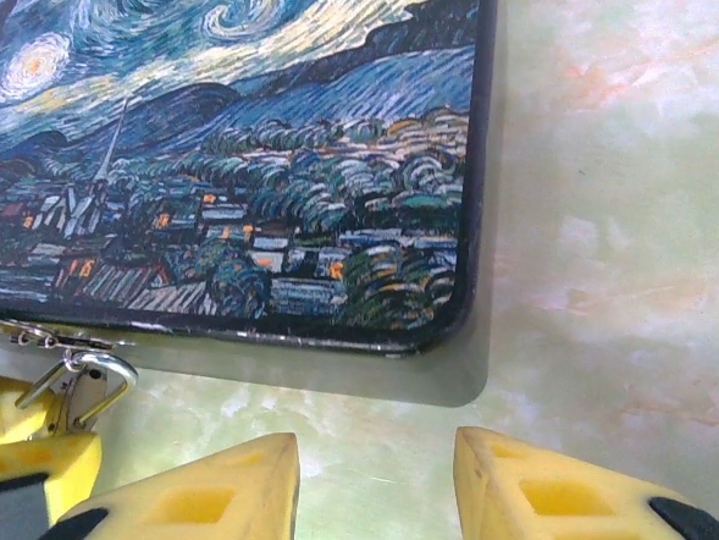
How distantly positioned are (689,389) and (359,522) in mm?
113

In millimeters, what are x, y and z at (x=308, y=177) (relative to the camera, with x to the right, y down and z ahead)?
(-12, -22, 113)

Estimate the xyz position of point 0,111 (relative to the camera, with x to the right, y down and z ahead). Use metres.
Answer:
(-0.124, -0.054, 0.164)

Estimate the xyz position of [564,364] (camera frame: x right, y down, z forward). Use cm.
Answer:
(6.9, 3.2, 15.8)

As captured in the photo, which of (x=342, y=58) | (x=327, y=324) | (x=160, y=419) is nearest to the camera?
(x=327, y=324)

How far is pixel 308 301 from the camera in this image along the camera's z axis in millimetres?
101

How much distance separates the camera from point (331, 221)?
0.350 feet

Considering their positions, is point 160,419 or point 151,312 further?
point 160,419

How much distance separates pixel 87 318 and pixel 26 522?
74mm

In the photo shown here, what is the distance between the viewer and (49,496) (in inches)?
5.73

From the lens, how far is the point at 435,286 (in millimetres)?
94

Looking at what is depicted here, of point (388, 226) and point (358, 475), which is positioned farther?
point (358, 475)

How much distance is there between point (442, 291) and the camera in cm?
9.3

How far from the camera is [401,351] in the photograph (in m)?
0.091

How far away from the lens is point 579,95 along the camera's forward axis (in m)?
0.196

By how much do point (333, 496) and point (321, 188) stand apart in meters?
0.110

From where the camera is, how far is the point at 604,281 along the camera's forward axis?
0.164 m

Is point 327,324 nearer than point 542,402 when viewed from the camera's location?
Yes

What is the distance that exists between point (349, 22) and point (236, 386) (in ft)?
0.452

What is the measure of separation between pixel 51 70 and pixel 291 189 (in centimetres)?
11.5

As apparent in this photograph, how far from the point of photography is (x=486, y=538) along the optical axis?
2.76 inches

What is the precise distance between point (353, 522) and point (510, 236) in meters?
0.116

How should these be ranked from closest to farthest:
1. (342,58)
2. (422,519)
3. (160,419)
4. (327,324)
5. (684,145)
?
(327,324), (342,58), (422,519), (684,145), (160,419)
